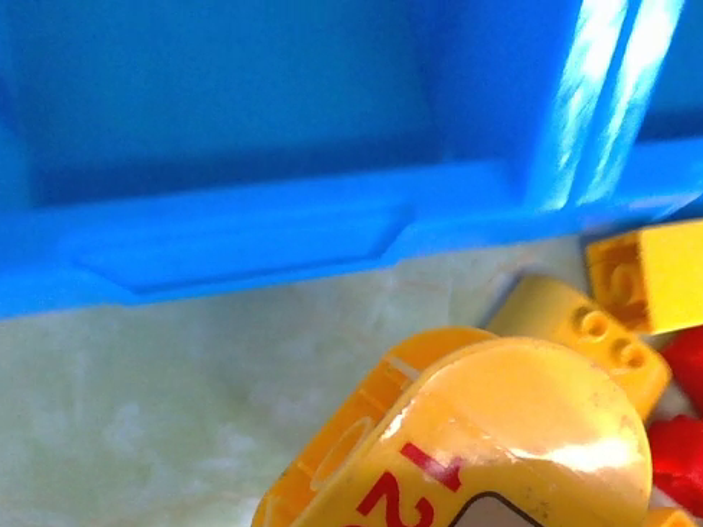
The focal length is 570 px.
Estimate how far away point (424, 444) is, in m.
0.071
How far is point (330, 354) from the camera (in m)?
0.180
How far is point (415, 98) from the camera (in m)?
0.192
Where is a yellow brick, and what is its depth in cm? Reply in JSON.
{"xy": [670, 277], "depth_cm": 17.3}
